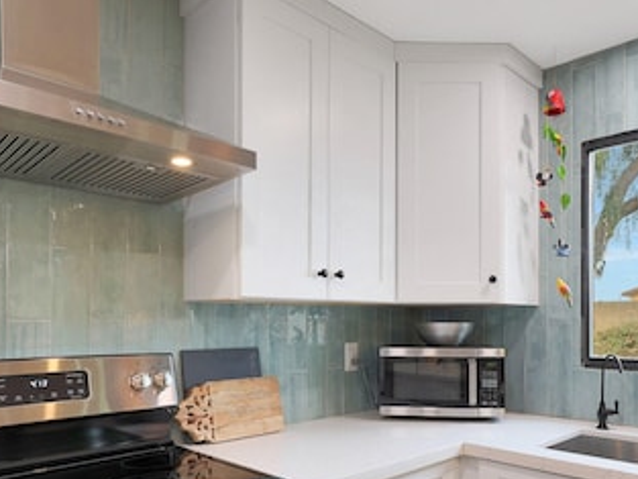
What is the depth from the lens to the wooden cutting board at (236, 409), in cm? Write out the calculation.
Edges: (175, 418), (282, 404)
Real size parallel to the image plane ≈ 34.8 cm
Size in the image = √((282 - 175)² + (418 - 404)²) = 108 px
Focal length ≈ 560 px
Distance from the camera = focal length × real size / size in the image = 560 × 34.8 / 108 = 180.4 cm
